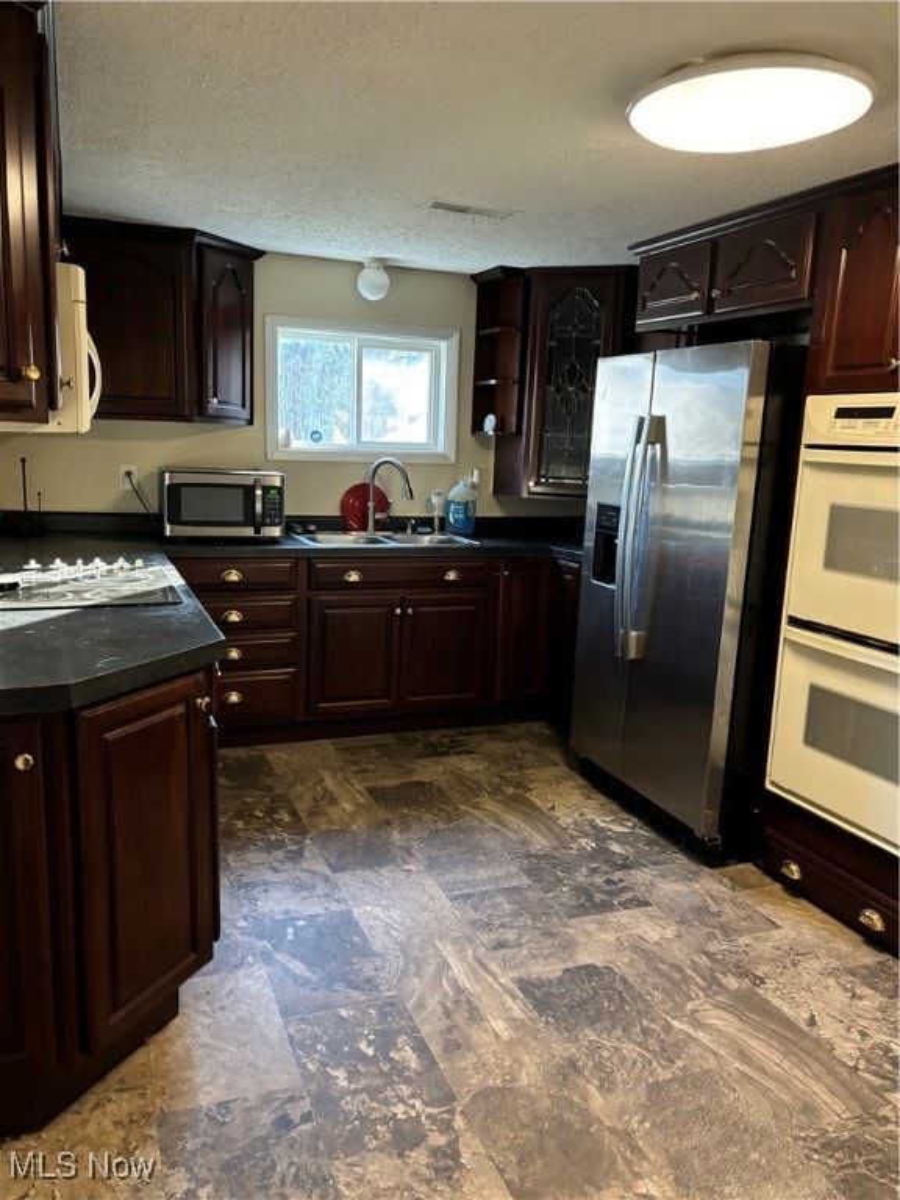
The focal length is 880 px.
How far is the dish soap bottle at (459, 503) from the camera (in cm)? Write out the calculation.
Opposite edges: (462, 478), (461, 536)
True size ~ 30.3 cm
Size in the image = sqrt((462 - 461)**2 + (536 - 478)**2) = 58 px
Depth = focal length * true size / size in the image = 880 * 30.3 / 58 = 459.7 cm
